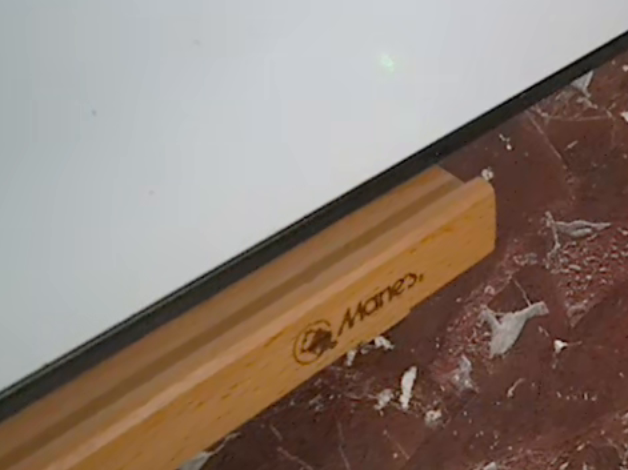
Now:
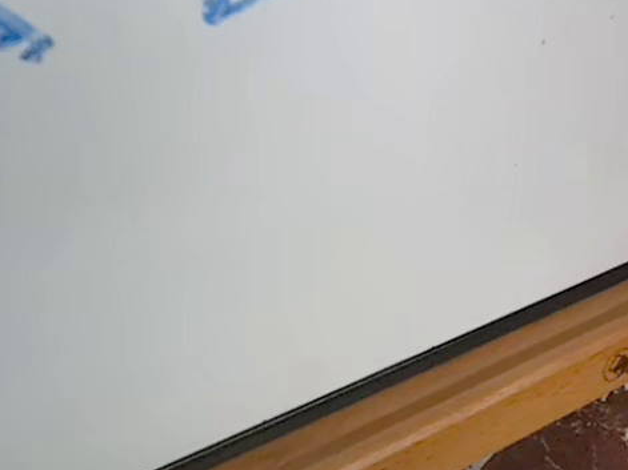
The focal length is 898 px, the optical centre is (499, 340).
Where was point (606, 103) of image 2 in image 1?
[216, 10]
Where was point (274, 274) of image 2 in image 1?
out of view
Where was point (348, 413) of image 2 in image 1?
out of view
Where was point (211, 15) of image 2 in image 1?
out of view
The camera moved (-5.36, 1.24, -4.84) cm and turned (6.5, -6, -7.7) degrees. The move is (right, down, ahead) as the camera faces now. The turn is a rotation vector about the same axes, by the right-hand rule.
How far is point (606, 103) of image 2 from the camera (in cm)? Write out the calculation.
Match in image 1: (216, 10)
Lens distortion: small, but non-square pixels can throw off triangulation
Depth ≈ 22.3 cm
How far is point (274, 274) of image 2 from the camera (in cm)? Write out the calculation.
Match in image 1: out of view, so can't triangulate
Depth ≈ 18.8 cm
